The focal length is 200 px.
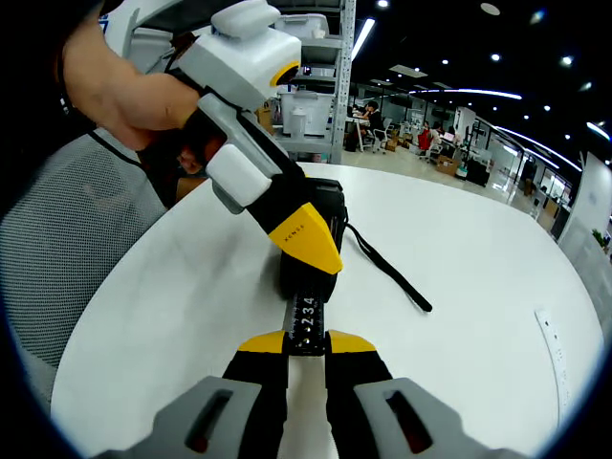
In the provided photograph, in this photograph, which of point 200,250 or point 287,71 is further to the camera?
point 200,250

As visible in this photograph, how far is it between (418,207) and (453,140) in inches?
225.91

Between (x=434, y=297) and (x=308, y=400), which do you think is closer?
(x=308, y=400)

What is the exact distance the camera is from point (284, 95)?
0.903 m

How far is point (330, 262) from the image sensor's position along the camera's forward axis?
13.7 centimetres

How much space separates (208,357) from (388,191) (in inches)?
15.87

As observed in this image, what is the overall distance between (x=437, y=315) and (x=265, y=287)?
170mm

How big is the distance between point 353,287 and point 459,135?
619.9cm

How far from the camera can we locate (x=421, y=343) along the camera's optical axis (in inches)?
5.36

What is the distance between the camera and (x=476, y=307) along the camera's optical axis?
0.161 metres

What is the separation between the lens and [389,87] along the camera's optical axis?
4656 mm

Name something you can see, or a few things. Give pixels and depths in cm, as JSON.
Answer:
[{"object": "numbered blade", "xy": [306, 320], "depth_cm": 12.6}]

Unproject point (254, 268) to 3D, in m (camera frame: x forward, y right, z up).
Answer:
(0.198, -0.057, -0.033)

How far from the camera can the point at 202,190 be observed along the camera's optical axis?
0.343m

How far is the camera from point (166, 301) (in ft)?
0.490

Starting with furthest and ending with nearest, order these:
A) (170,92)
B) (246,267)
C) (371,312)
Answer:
(246,267) > (371,312) > (170,92)

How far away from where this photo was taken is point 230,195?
10.9 centimetres

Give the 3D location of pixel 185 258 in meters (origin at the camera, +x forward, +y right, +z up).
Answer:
(0.198, -0.143, -0.026)
